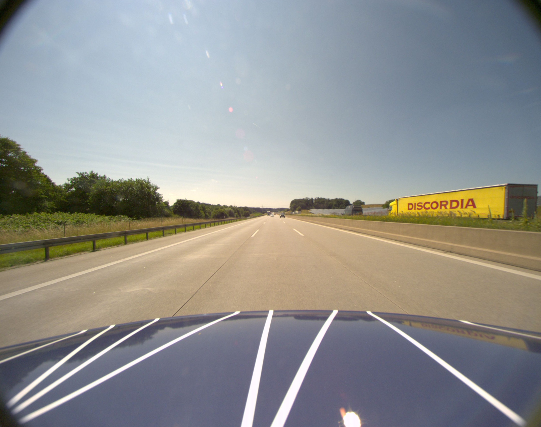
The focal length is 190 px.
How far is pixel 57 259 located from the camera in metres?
8.14

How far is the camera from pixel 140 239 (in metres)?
13.6

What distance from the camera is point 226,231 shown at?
19010 mm

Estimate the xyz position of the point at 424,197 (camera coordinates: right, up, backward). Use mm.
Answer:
(19898, 2386, -24672)

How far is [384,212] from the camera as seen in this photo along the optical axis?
1347cm

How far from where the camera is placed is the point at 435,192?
23.0 m

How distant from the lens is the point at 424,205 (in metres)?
24.7

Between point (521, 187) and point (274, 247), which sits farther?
point (521, 187)

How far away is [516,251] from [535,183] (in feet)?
55.2

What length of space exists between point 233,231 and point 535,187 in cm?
2455

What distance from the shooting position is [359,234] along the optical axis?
13385 millimetres

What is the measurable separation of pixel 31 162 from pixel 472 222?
45753 mm

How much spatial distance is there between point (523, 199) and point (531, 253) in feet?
56.5

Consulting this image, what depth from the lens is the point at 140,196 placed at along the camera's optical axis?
3130cm

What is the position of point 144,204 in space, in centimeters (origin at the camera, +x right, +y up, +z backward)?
(-2236, 201, -3344)

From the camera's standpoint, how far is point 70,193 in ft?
112

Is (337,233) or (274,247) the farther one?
(337,233)

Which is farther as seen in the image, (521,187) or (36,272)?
(521,187)

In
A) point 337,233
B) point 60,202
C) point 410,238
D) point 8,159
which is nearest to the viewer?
point 410,238

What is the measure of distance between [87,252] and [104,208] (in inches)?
1091

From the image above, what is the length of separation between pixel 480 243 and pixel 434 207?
22.1 m

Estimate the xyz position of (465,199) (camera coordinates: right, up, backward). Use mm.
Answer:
(19887, 1625, -19450)

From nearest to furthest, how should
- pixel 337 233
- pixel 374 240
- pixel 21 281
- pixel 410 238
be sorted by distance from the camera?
1. pixel 21 281
2. pixel 410 238
3. pixel 374 240
4. pixel 337 233
